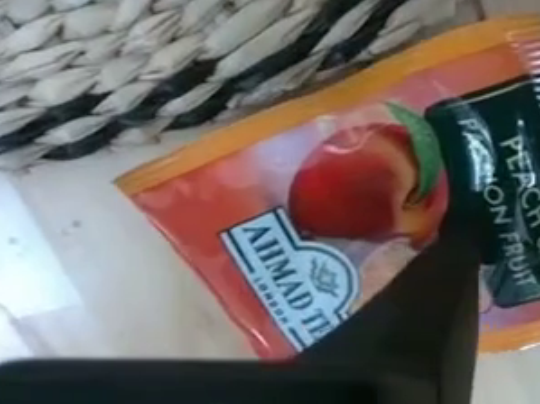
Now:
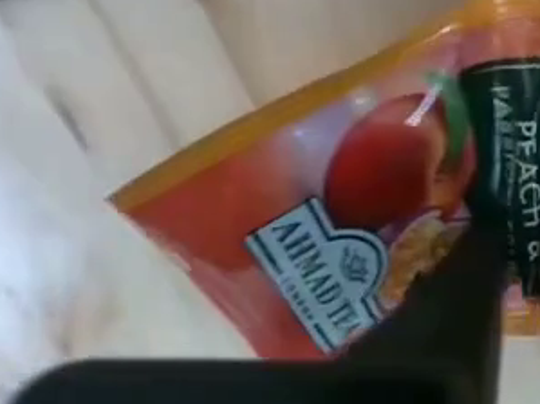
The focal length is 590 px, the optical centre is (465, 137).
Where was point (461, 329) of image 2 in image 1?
on the gripper
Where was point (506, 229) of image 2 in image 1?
moved
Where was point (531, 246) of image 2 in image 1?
moved
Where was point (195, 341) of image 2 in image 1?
out of view
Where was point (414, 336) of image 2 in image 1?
on the gripper
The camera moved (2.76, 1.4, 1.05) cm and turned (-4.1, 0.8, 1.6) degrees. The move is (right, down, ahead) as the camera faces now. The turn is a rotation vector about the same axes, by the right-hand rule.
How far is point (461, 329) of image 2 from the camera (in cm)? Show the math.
Same point in image 1: it moves with the camera, so can't triangulate
Estimated depth ≈ 6.5 cm
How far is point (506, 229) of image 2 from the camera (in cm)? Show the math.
Same point in image 1: it moved, so can't triangulate
Estimated depth ≈ 9.3 cm
